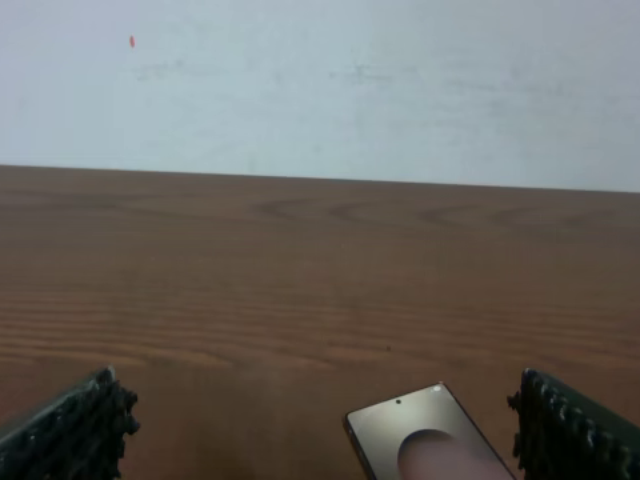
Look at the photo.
From the hand's current position, the phone is to the right.
On the wrist cam picture, the phone is away from where the fingers aim, vertically, by 154 mm down.
For the fingertips to be even with the phone, the arm must advance 114 mm.
